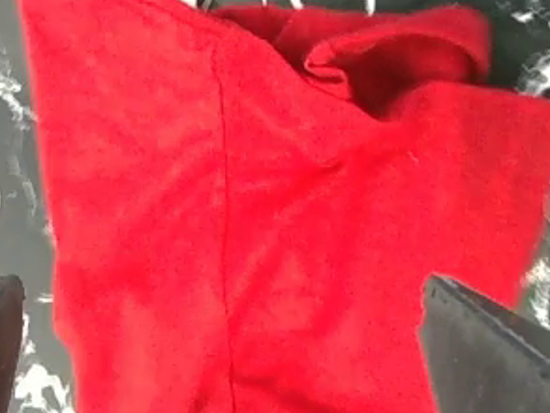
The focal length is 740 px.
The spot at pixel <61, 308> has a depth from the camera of 386 mm.
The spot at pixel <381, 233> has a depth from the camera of 344 mm.
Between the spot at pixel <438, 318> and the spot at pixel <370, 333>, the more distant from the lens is the spot at pixel <370, 333>.
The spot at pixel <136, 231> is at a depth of 372 mm.
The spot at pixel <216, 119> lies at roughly 344 mm from the camera.
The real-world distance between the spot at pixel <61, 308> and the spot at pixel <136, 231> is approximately 62 mm.
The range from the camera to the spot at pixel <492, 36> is 327 mm.
